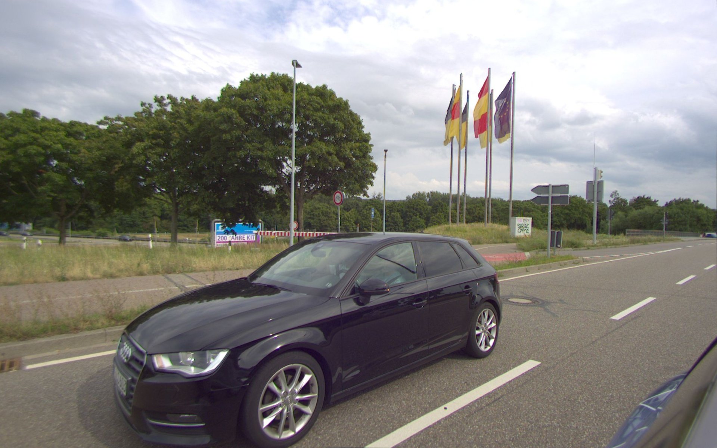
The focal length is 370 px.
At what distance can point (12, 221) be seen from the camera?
41.8 meters

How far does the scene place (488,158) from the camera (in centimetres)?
4493

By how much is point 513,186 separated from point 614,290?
40.1 metres

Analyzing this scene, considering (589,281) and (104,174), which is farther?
(104,174)

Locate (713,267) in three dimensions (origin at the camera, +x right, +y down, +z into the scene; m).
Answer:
(13.44, 1.70, 13.85)

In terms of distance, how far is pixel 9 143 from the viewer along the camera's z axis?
30.0 metres

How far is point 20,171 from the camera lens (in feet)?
112

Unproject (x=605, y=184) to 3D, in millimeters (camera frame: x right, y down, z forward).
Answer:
(20451, -2738, 30064)

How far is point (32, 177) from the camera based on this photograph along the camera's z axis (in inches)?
1365

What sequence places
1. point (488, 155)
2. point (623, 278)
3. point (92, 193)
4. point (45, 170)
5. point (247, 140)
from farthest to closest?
point (488, 155), point (92, 193), point (45, 170), point (247, 140), point (623, 278)

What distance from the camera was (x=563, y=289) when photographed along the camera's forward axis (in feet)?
28.3

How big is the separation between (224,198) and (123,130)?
31.4 ft

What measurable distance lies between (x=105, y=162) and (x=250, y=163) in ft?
43.0

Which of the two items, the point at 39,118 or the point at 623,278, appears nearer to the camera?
the point at 623,278

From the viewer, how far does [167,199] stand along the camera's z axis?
116ft

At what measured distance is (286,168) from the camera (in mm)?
31496

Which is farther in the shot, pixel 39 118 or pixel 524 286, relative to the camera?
pixel 39 118

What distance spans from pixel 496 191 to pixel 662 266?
40404 millimetres

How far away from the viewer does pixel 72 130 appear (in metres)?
33.3

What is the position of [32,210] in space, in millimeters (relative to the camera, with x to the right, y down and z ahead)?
(-29634, -850, 34200)

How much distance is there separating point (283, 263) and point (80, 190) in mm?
44763

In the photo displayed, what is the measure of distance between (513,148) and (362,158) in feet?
88.7

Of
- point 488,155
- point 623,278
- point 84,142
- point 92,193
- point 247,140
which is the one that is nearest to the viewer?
point 623,278
